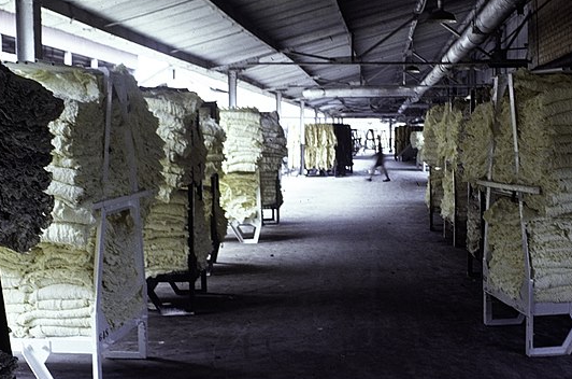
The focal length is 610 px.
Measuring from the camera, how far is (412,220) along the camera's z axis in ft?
46.8

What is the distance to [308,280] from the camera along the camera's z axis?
8.57 m

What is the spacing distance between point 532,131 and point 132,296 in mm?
3653

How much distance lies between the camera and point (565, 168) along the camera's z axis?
194 inches

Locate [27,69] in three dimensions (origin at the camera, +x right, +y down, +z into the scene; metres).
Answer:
(-1.81, -0.85, 4.41)

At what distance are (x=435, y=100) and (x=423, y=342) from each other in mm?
24979

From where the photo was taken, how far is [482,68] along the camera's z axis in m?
18.8

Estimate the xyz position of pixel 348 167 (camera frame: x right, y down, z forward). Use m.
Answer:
(3.32, -1.16, 32.05)

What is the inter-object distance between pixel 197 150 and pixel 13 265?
3.04 metres

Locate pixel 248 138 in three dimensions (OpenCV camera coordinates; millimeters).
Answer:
(-683, -956, 11472)

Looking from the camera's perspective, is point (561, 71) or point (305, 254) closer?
point (561, 71)

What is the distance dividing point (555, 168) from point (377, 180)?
22304mm

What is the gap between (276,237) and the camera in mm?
12441

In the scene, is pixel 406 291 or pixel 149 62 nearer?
pixel 406 291

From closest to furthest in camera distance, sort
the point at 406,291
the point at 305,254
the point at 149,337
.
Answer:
the point at 149,337
the point at 406,291
the point at 305,254

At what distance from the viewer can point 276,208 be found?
14.0 m

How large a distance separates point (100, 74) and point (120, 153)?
2.16 ft

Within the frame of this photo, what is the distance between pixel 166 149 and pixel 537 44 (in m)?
9.90

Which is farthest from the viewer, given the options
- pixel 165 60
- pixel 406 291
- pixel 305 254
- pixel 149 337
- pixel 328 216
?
pixel 328 216

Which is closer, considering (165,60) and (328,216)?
(165,60)

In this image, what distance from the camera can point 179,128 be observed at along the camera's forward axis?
6.91 meters

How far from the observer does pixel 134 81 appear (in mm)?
5209

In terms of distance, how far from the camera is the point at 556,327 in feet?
20.1
